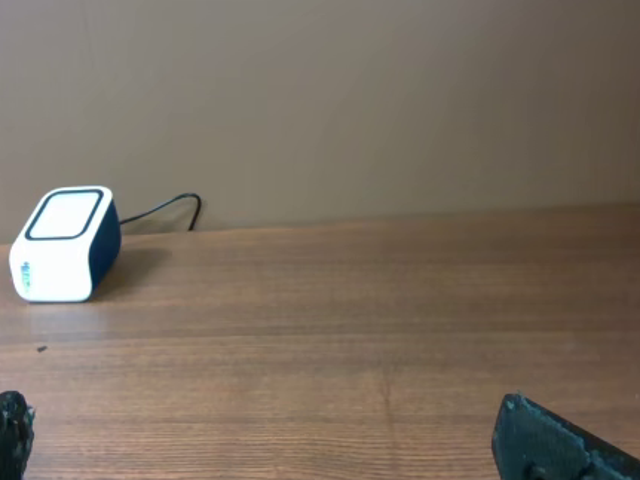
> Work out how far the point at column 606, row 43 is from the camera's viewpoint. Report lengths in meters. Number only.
0.575
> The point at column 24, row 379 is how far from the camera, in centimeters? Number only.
37.6
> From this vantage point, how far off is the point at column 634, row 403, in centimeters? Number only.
35.3
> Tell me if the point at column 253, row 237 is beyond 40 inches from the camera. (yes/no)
No.
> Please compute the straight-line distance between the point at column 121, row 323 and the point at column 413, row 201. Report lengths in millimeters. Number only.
391
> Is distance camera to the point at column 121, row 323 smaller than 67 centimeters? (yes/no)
Yes.
